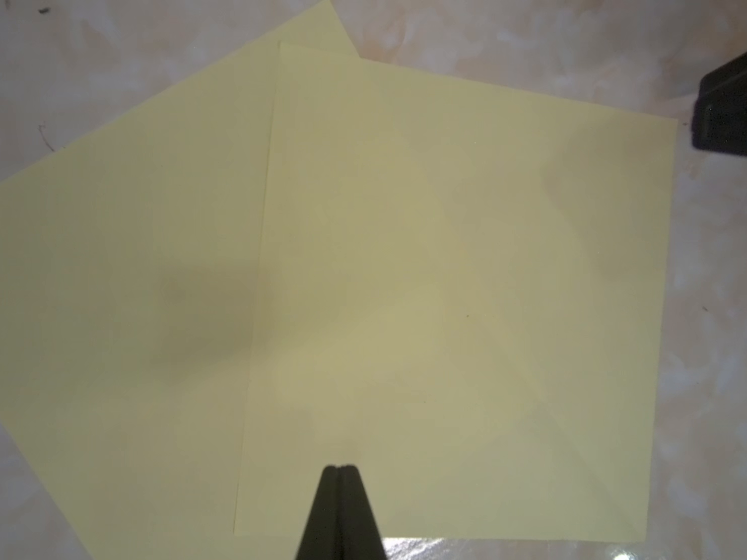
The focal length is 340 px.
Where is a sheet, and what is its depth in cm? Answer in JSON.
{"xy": [482, 462], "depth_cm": 15.7}
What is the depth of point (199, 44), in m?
0.14
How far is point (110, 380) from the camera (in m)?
0.14
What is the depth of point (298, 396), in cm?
14.6
